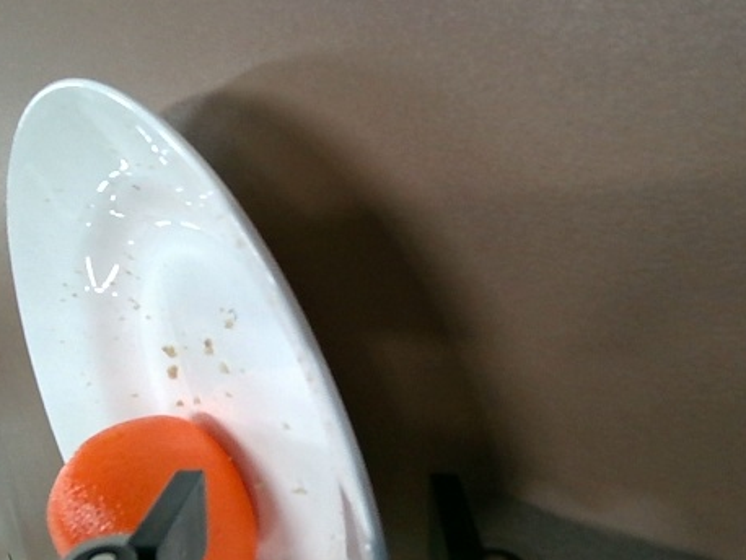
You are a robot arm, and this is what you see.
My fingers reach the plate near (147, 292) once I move 7 cm to the left, 4 cm up and 8 cm forward.
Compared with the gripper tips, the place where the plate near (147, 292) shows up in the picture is higher.
